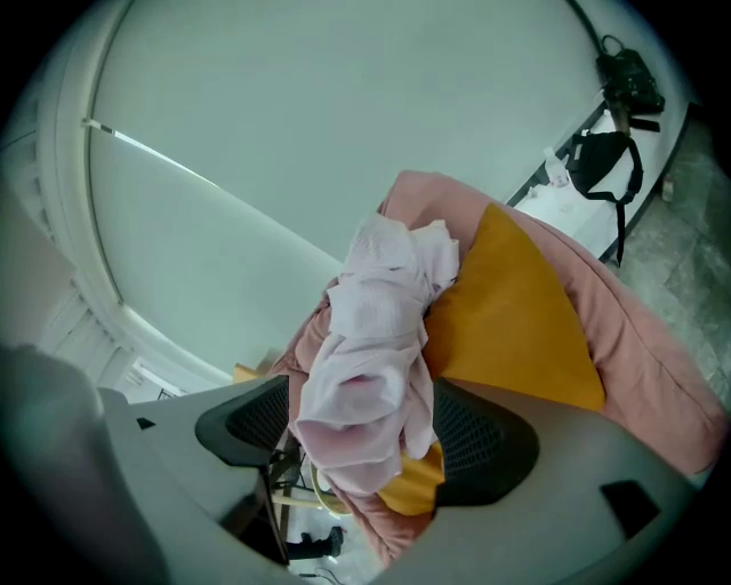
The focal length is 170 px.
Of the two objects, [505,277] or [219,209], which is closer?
[505,277]

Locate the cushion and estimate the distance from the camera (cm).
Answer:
(515, 307), 15.2 cm

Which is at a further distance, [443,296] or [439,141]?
[439,141]

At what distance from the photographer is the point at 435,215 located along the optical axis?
25.0 centimetres

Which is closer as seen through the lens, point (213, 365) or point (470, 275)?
point (470, 275)

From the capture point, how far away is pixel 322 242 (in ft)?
1.92

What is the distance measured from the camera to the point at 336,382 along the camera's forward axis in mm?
120

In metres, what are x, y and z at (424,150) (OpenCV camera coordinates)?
(0.178, -0.423, 0.415)

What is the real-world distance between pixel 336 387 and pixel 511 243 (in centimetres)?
23.5

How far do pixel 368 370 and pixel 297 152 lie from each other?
1.887ft

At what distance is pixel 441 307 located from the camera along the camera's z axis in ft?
0.66

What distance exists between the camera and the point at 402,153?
42.2 centimetres

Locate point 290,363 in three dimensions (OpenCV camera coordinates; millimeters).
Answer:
(-195, 190, 415)

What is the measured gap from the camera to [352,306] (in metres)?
0.16

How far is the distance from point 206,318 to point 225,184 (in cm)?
88.0

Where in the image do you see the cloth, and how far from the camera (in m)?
(371,342), 0.140 m

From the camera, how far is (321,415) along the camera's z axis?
0.12 meters

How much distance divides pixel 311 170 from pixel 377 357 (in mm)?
542

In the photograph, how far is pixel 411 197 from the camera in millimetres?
278
